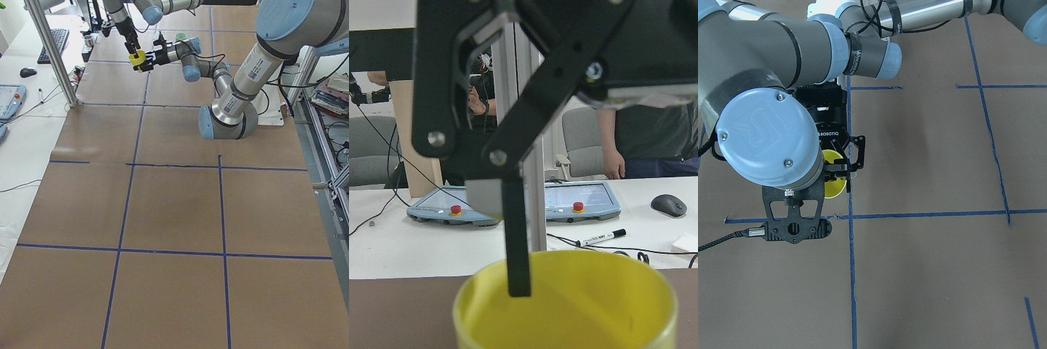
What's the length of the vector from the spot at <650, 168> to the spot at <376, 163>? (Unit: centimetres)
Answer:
163.6 cm
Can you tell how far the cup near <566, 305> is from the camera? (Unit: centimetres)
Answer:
14.4 cm
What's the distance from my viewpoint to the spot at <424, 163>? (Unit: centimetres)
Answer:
117.1 cm
